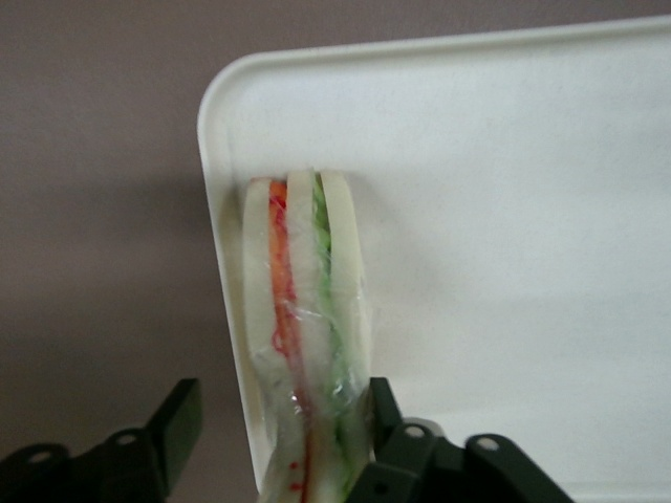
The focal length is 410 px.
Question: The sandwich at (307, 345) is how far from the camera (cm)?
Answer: 14.1 cm.

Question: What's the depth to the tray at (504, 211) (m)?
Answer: 0.201 m.

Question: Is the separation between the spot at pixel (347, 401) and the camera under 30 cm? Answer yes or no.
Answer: Yes.

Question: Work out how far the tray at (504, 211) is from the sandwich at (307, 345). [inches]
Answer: 4.9 in.

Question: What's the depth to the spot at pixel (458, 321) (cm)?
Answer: 21.8 cm.

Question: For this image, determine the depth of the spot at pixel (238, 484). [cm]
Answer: 25.9 cm.

